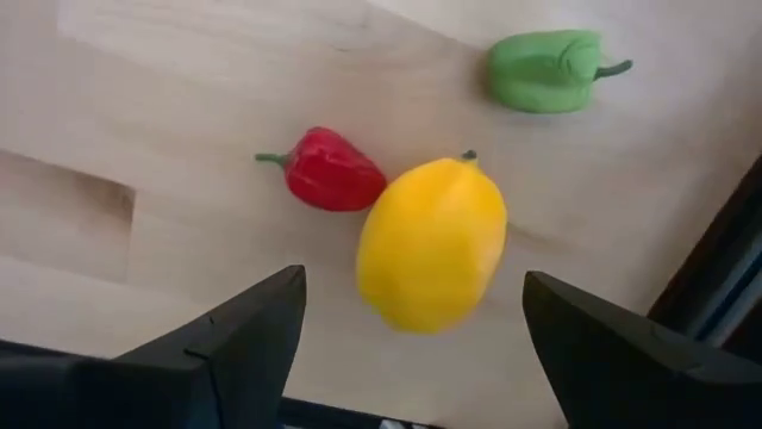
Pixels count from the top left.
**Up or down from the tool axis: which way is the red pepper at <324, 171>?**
The gripper should go up.

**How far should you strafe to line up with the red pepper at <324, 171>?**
That's 0.031 meters left.

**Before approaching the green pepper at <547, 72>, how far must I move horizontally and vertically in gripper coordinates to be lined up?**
Shift 0.042 meters right and 0.056 meters up.

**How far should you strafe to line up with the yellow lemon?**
That's 0.004 meters right.

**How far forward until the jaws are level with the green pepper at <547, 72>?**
Close to 0.036 meters.

